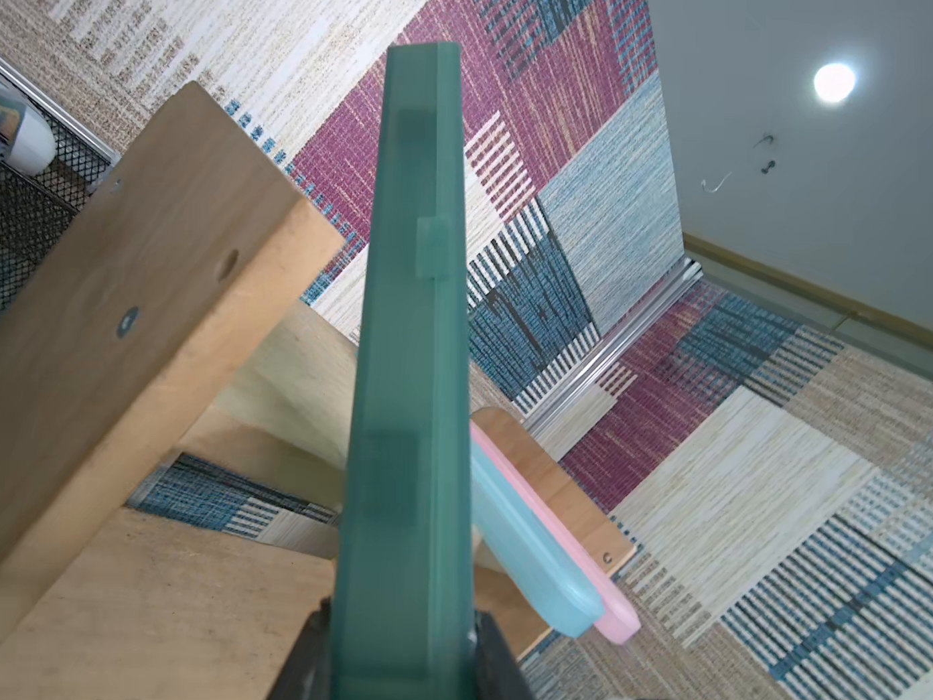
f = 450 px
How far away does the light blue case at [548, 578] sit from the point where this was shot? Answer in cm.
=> about 20.8 cm
